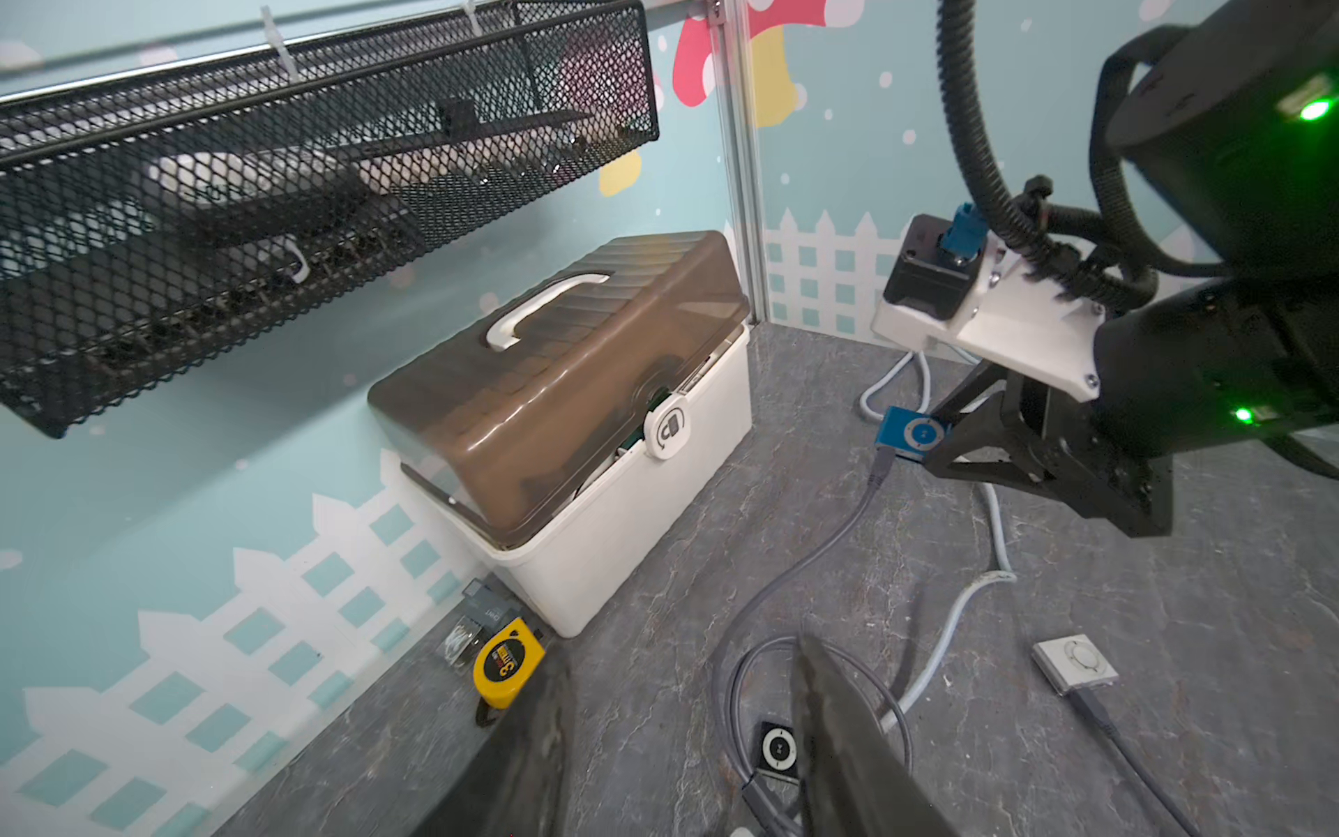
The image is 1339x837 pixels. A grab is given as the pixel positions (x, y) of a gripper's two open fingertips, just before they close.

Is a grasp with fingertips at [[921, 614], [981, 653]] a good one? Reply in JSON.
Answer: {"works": true}

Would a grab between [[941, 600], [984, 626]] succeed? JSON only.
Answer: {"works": true}

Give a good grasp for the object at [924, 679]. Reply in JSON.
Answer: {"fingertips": [[922, 638], [960, 666]]}

